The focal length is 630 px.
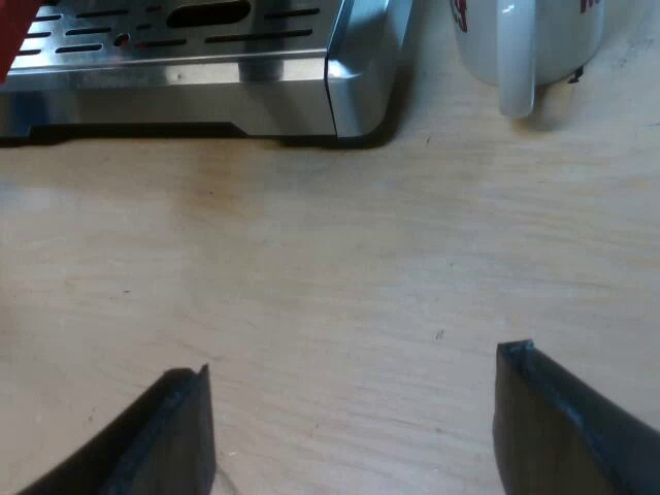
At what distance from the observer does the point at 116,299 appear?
0.36m

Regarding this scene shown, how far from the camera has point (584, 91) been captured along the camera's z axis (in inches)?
13.38

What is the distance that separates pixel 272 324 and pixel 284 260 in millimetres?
37

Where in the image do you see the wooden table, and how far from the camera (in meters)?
[330, 258], 0.333 meters

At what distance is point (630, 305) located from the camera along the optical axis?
0.28m

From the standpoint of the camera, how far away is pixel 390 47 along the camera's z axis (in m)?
0.35

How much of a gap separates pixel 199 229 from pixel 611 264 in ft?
0.73

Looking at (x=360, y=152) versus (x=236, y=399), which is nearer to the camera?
(x=236, y=399)

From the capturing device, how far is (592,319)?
10.95 inches

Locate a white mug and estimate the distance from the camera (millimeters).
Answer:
(521, 46), 283 millimeters

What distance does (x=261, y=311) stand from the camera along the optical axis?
0.33m

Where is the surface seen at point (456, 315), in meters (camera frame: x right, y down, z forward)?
(0.055, 0.026, 0.297)

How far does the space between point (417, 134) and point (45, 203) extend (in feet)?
0.81

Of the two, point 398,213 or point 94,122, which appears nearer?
point 398,213

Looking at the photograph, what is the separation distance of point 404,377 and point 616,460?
0.21 metres

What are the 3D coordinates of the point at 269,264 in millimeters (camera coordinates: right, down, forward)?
(-38, 3, 343)

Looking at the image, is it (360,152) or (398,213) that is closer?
(398,213)

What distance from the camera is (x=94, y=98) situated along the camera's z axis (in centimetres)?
38.6

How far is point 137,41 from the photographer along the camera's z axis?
14.95 inches
